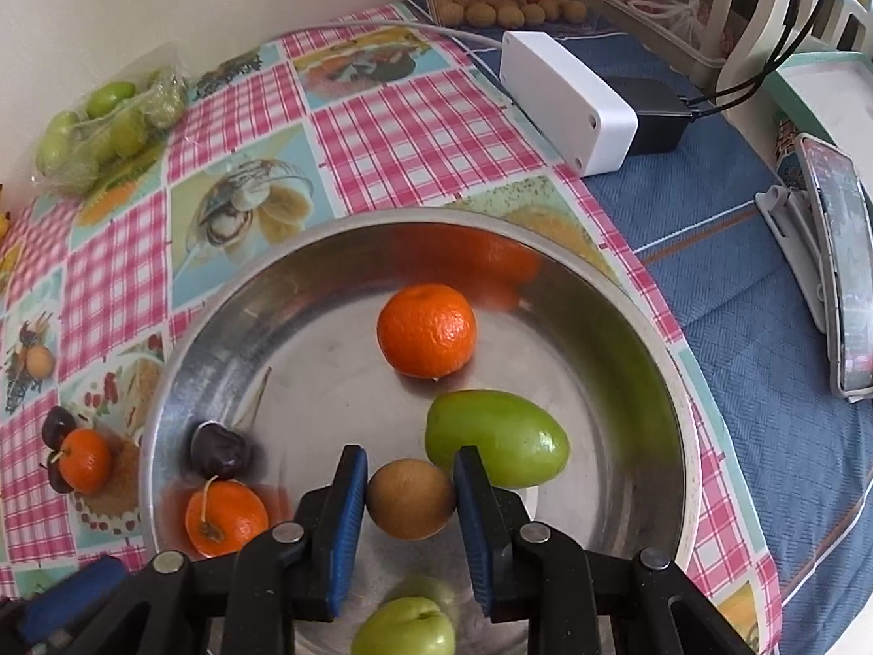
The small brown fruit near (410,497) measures 0.026 m across.
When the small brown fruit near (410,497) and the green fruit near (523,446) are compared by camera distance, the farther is the green fruit.
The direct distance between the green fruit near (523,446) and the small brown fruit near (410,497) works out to 0.047 m.
